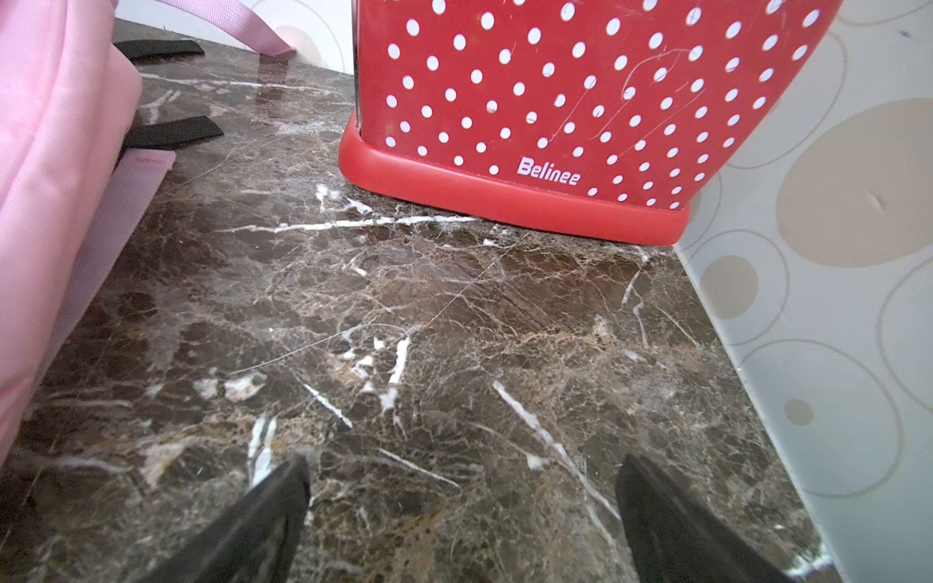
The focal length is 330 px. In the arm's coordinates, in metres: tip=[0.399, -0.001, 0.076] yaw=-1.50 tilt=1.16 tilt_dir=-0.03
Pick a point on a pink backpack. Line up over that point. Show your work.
Pink backpack: at (89, 112)
Going straight down, the gripper lands at: (431, 510)
Error right in the picture ≈ -0.165 m
Error up in the picture ≈ 0.118 m
Picture right, in the arm's axes = (cos(yaw), sin(yaw)) = (cos(-1.50), sin(-1.50)) = (0.071, -0.997)
Picture up, in the arm's axes = (-sin(yaw), cos(yaw)) = (0.997, 0.071)
Move = error right · picture right + error up · picture up = -0.165 · (0.071, -0.997) + 0.118 · (0.997, 0.071) = (0.106, 0.173) m
Target = tip + move = (0.399, -0.001) + (0.106, 0.173) = (0.505, 0.172) m
Length of the move = √(0.106² + 0.173²) = 0.203 m
Lined up already (within 0.02 m)? 0.203 ≥ 0.02, so no
